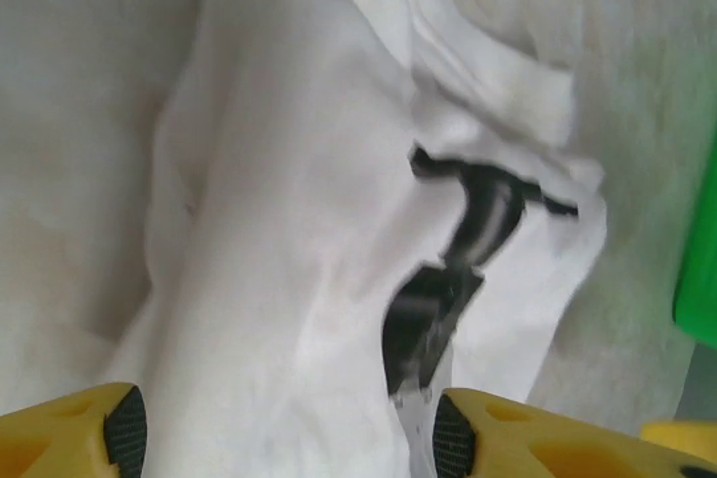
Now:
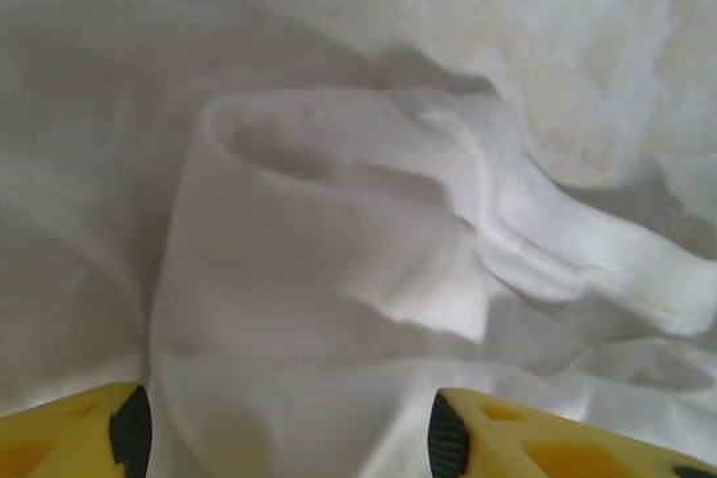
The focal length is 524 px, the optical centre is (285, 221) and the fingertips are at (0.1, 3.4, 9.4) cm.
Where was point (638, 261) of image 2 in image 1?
[515, 78]
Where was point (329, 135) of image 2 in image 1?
out of view
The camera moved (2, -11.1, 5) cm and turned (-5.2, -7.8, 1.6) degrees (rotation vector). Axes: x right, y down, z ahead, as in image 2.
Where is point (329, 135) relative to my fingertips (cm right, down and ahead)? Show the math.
Match in image 1: out of view, so can't triangulate
Estimated depth ~ 10.7 cm
Right of the camera = (x - centre x) * depth / focal length = (329 - 285) * 10.7 / 524 = 0.9 cm
Down from the camera = (y - centre y) * depth / focal length = (135 - 221) * 10.7 / 524 = -1.8 cm
From the fingertips = (right, down, depth) - fingertips = (0.9, -1.8, 10.7) - (0.1, 3.4, 9.4) = (0.8, -5.2, 1.3) cm
Between the fingers? no
